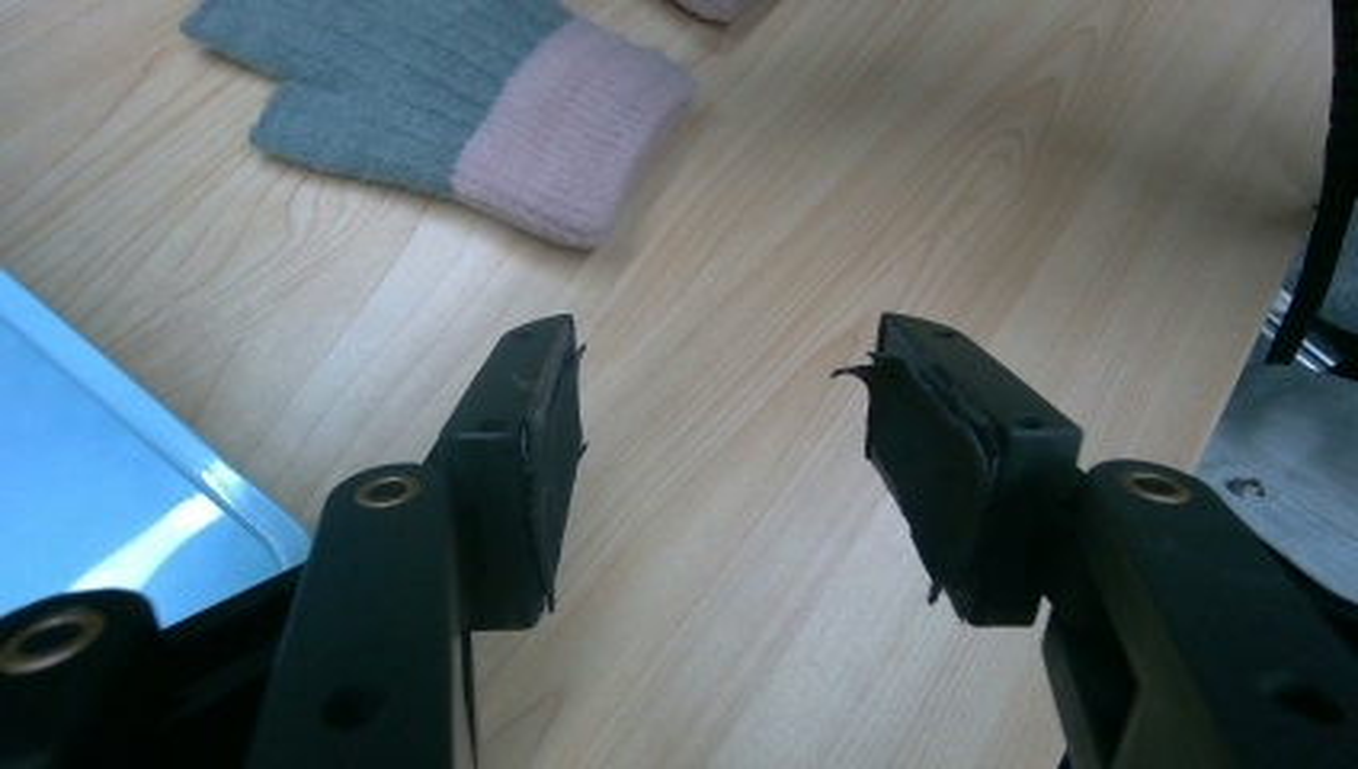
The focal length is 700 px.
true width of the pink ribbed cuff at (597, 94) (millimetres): 51
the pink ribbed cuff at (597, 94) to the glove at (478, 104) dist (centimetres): 3.9
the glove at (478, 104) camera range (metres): 0.224
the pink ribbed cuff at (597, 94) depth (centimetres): 23.1
